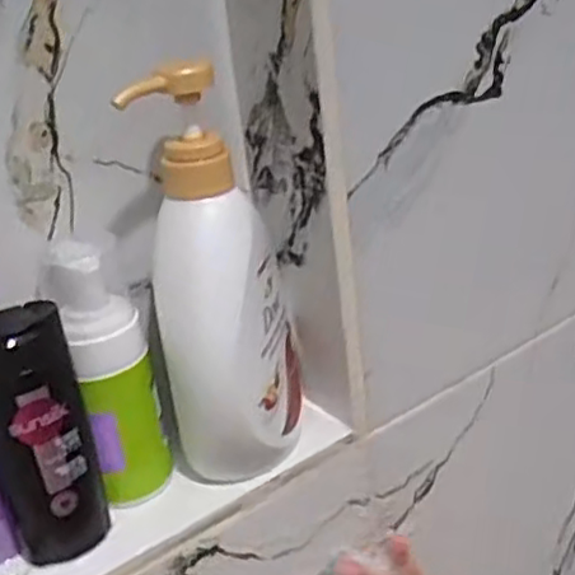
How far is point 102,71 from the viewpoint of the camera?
39.6 cm

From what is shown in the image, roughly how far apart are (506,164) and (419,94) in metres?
0.442

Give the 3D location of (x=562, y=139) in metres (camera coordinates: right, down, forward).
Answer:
(0.182, -0.098, 0.509)

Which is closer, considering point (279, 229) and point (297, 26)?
point (297, 26)

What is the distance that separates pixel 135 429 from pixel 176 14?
219 millimetres

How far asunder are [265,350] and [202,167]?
10.3 cm

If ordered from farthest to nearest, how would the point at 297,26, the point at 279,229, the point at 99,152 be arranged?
the point at 279,229 → the point at 99,152 → the point at 297,26

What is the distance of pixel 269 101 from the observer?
42.0 centimetres

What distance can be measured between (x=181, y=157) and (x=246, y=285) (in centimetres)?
7.4

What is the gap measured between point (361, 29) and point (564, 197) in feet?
1.071

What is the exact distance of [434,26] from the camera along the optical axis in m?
0.750

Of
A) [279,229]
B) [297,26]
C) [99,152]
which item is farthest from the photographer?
[279,229]

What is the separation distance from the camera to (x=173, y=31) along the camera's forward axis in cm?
41.2

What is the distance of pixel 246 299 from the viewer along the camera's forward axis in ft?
1.348

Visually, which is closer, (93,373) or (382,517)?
(93,373)

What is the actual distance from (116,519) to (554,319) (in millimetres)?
324

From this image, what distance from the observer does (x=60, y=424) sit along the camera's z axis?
37.6cm

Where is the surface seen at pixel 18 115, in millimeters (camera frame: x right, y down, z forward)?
(-131, -84, 382)

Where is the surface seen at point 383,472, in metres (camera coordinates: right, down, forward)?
(0.059, 0.113, 0.495)

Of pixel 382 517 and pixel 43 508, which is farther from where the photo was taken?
pixel 382 517

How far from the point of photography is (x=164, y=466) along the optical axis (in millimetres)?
450

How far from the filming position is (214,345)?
402 millimetres

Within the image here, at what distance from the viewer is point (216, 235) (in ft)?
1.306
